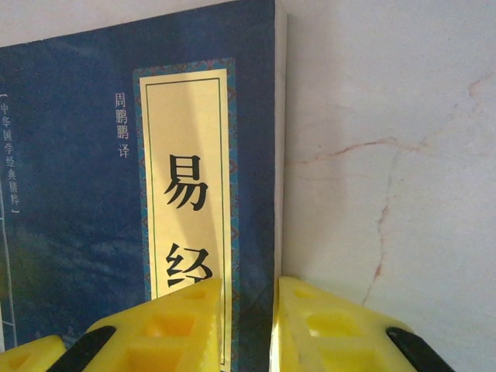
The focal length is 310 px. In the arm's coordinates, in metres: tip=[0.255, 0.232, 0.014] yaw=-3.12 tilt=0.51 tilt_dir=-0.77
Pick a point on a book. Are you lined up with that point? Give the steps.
Book: pixel (142, 147)
Where the gripper would land: (250, 294)
Gap right in the image: about -0.036 m
Gap up in the image: about 0.046 m
Image right, in the arm's axes = (cos(yaw), sin(yaw)) = (cos(-3.12), sin(-3.12)) = (-1.000, -0.022)
Image up, in the arm's axes = (-sin(yaw), cos(yaw)) = (0.022, -1.000)
Move = gap right * image right + gap up * image up = -0.036 * (-1.000, -0.022) + 0.046 * (0.022, -1.000) = (0.037, -0.045) m
New position = tip + move = (0.255, 0.232) + (0.037, -0.045) = (0.292, 0.187) m
Distance to move = sqrt(0.037^2 + (-0.045)^2) = 0.058 m
Lined up (within 0.02 m)? 0.058 >= 0.02, so no
